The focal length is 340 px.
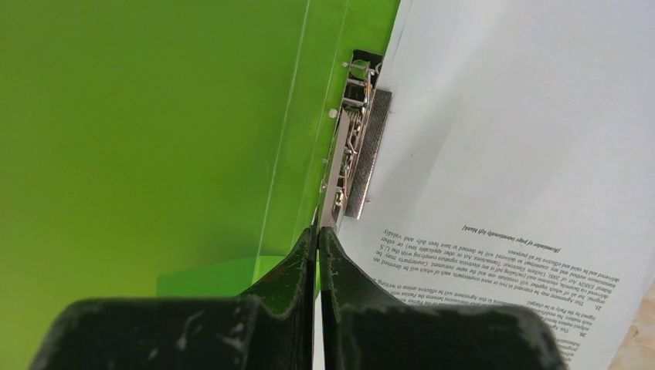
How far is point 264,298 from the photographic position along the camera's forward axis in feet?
0.241

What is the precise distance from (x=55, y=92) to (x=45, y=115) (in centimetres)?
1.2

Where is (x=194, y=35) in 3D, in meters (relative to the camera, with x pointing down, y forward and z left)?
(-0.071, 0.155, 0.063)

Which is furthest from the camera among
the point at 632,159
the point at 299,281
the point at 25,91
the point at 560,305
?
the point at 560,305

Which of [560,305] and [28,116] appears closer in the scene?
[28,116]

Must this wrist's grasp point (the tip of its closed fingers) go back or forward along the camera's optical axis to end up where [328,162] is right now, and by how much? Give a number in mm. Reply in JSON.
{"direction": "forward", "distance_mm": 28}

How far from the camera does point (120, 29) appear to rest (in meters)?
0.151

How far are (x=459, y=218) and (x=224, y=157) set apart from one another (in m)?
0.136

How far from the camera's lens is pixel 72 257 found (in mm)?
178

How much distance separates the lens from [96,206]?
17.2 cm

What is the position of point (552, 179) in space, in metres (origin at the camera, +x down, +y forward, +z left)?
(-0.005, 0.192, -0.131)

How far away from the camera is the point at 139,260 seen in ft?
0.599

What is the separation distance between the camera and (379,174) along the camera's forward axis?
0.181m

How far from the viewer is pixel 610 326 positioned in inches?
9.04

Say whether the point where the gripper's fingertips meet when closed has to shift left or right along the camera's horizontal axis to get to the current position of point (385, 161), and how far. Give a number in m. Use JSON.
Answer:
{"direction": "right", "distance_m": 0.035}

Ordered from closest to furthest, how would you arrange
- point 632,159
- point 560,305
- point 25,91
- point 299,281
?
point 299,281 → point 25,91 → point 632,159 → point 560,305

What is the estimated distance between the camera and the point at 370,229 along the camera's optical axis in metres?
0.190

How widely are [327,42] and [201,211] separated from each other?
0.109m

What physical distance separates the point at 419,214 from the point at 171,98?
0.472ft

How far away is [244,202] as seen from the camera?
0.179m

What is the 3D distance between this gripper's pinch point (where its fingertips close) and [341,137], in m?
0.052

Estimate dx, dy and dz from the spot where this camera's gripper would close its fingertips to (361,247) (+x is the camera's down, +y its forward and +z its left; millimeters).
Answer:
(14, 43, -24)

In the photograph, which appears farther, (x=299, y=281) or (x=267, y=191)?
(x=267, y=191)

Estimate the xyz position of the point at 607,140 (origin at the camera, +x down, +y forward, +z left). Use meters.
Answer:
(-0.027, 0.189, -0.160)

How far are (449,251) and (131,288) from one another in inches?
7.29

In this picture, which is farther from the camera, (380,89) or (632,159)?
(632,159)

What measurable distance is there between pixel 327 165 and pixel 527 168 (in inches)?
4.51
